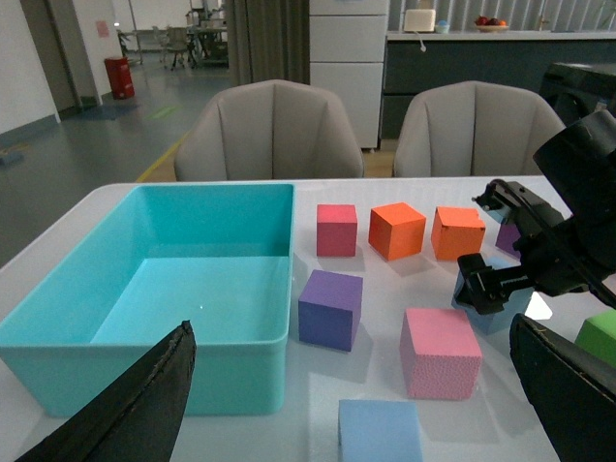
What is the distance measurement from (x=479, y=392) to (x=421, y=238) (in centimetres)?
25.2

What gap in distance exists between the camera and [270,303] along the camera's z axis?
1.618 ft

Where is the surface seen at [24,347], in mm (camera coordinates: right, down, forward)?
(-219, 90, 294)

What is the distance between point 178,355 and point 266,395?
273 millimetres

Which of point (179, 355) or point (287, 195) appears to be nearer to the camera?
point (179, 355)

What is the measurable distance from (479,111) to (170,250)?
87.3cm

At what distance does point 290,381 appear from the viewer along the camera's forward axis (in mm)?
390

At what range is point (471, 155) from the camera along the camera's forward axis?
104.4 centimetres

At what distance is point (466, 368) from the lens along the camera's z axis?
34.1cm

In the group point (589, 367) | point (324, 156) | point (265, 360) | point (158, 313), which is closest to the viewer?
point (589, 367)

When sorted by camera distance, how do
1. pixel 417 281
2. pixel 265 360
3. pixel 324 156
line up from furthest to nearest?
pixel 324 156, pixel 417 281, pixel 265 360

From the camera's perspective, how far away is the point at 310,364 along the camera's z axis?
407 millimetres

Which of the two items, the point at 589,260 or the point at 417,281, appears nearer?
the point at 589,260

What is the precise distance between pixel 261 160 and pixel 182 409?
1009 millimetres

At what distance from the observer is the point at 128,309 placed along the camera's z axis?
487 millimetres

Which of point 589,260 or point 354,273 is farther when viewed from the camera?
point 354,273

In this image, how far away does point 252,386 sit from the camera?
326 mm

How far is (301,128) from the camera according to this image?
1.023 meters

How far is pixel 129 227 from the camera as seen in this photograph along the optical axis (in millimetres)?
537

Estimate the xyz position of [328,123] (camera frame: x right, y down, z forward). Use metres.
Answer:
(0.053, -0.274, 0.994)

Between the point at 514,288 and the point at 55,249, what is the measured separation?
0.664 meters

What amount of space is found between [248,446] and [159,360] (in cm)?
29.6

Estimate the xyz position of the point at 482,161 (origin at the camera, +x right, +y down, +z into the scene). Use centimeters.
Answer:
(46.9, -18.7, 103.7)
